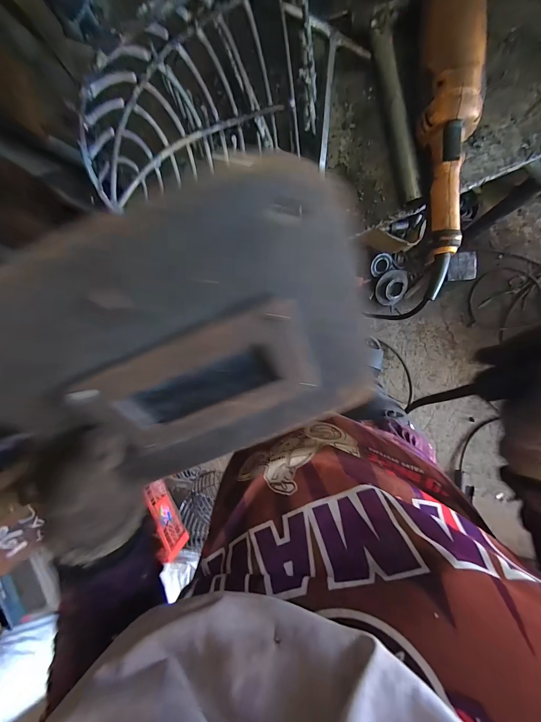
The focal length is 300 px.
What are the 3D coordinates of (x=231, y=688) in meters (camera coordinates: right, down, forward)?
(-0.019, 0.162, 0.147)

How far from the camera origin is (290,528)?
246mm

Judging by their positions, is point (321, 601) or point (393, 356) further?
point (393, 356)

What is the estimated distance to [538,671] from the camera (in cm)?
12.9

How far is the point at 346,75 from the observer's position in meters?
0.38

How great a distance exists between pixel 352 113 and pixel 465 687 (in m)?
0.52

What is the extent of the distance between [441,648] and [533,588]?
0.07 meters

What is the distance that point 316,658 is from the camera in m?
0.14

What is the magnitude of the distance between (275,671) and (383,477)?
0.16 m

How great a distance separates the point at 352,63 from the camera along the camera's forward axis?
37.3cm

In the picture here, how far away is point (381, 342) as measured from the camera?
1.23m

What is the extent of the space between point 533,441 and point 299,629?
220 millimetres

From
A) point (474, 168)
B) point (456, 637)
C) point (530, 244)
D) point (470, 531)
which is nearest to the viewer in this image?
point (456, 637)

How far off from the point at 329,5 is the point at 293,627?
633 millimetres

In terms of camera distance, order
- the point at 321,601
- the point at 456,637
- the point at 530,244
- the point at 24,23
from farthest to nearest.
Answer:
the point at 530,244 > the point at 24,23 > the point at 321,601 > the point at 456,637

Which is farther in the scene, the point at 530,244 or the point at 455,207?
the point at 530,244

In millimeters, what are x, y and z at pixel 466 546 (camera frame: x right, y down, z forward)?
(127, 120, 192)

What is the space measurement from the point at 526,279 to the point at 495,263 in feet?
0.38

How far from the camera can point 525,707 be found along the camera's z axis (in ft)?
0.40

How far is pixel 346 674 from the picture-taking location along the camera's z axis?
136 mm

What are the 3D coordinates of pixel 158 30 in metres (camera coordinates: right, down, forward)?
(-0.080, -0.236, 0.212)

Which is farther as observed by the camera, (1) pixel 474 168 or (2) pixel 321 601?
(1) pixel 474 168

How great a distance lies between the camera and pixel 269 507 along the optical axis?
0.27 meters
